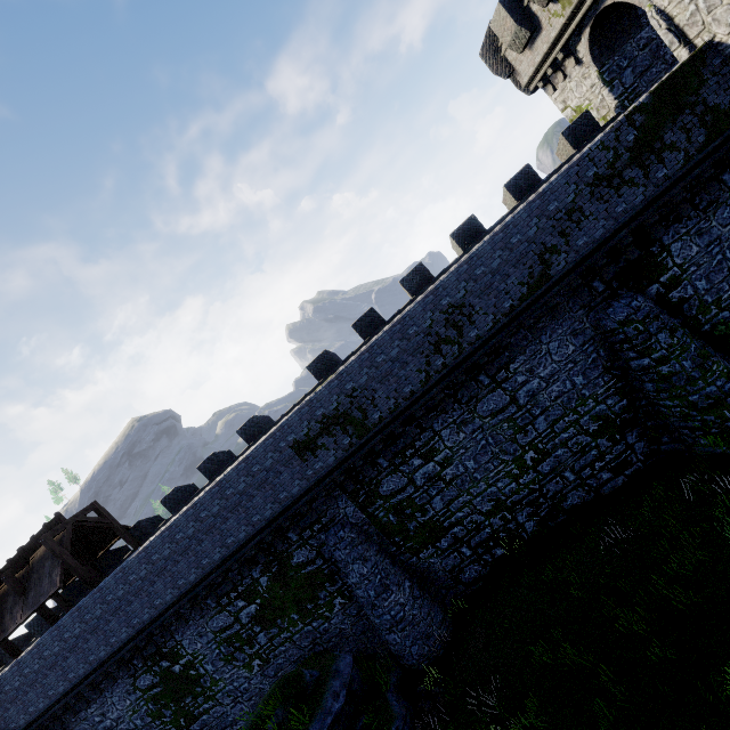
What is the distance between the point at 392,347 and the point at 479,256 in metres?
4.22

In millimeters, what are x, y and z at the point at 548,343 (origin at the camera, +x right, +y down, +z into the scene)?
(6559, -756, 13078)

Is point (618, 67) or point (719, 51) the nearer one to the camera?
point (719, 51)

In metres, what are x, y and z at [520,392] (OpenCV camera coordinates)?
(5.74, 1.03, 13.45)

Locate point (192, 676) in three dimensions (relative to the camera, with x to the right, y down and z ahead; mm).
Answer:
(-7864, 14196, 16609)

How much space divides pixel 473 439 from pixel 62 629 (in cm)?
1960

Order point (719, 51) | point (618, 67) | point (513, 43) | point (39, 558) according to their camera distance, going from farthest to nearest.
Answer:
point (39, 558) → point (513, 43) → point (618, 67) → point (719, 51)

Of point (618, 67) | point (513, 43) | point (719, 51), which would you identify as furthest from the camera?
point (513, 43)

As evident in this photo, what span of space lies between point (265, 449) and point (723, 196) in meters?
17.9

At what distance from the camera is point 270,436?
13836mm

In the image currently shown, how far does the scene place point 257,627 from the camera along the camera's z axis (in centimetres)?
1593

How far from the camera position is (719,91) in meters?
11.0

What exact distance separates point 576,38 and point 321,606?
25144 millimetres

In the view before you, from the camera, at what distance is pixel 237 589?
51.4ft

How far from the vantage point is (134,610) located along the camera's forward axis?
51.2ft

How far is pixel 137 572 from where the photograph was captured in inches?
601

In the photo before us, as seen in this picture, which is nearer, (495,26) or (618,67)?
(618,67)

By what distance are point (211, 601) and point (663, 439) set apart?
1893 cm

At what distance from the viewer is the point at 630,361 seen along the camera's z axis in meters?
12.4

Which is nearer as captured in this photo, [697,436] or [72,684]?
[697,436]

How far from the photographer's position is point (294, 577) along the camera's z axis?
15.4 metres

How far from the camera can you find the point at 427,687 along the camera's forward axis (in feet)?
41.9

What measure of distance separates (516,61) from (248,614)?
90.8ft
